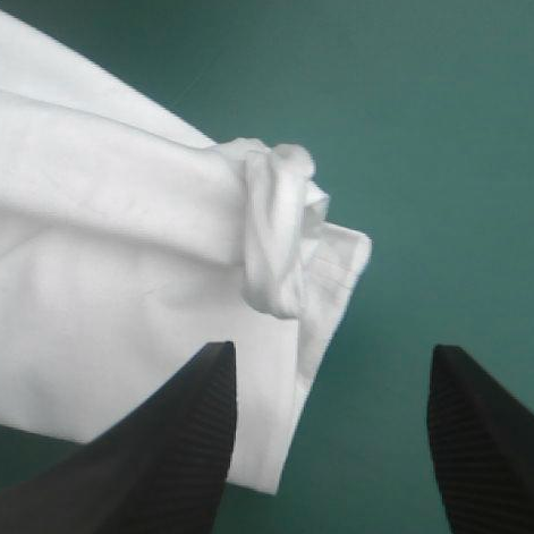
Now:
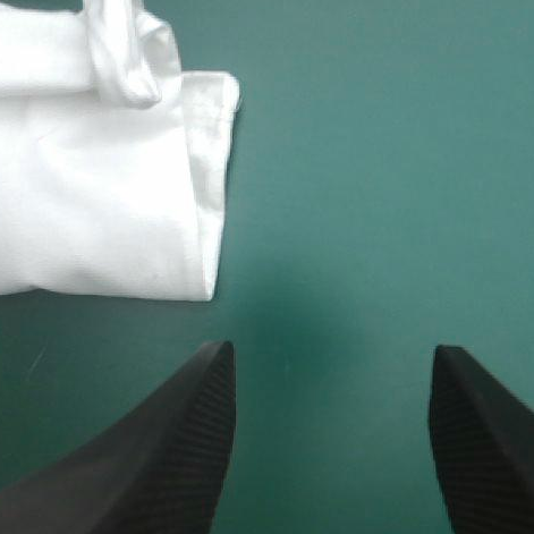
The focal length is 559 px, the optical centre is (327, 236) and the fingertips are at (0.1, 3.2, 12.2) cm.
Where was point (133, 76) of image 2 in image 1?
[286, 285]
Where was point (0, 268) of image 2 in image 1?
[65, 420]
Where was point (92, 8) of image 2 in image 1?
[257, 190]
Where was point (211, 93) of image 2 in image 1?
[339, 250]
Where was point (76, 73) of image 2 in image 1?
[217, 242]
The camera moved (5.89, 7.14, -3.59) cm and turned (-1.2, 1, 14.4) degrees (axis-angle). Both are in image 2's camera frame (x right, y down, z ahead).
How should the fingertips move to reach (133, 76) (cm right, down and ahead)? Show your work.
Same point in image 1: (286, 285)
Lens distortion: small
Without the rotation = (286, 285) rotated by (1.2, -1, -14.4) degrees = (288, 283)
Disparity in y = 283 − 76 = 207 px
Pixels from centre = 283 − 236 = 47 px
Depth = (focal length × move down − pixels from centre × move ahead) ÷ disparity = (559 × 7.14 − 47 × (-3.59)) ÷ 207 = (3991.26 − (-168.73)) ÷ 207 = 4159.99 ÷ 207 = 20.1 cm
Right of the camera = (x − centre x) × depth ÷ focal length = (133 − 327) × 20.1 ÷ 559 = -7.0 cm
Down from the camera = (y − centre y) × depth ÷ focal length = (76 − 236) × 20.1 ÷ 559 = -5.8 cm
From the fingertips = (right, down, depth) − fingertips = (-7.0, -5.8, 20.1) − (0.1, 3.2, 12.2) = (-7.1, -9.0, 7.9) cm
Between the fingers? no
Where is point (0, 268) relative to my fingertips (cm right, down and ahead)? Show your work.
Same point in image 1: (65, 420)
Lens distortion: small
Without the rotation = (65, 420) rotated by (1.2, -1, -14.4) degrees = (108, 469)
Disparity in y = 469 − 268 = 201 px
Pixels from centre = 469 − 236 = 233 px
Depth = (focal length × move down − pixels from centre × move ahead) ÷ disparity = (559 × 7.14 − 233 × (-3.59)) ÷ 201 = (3991.26 − (-836.47)) ÷ 201 = 4827.73 ÷ 201 = 24.0 cm
Right of the camera ≈ -13.9 cm
Down from the camera ≈ 1.3 cm
From the fingertips = (right, down, depth) − fingertips = (-13.9, 1.3, 24.0) − (0.1, 3.2, 12.2) = (-14.0, -1.9, 11.8) cm
Between the fingers? no
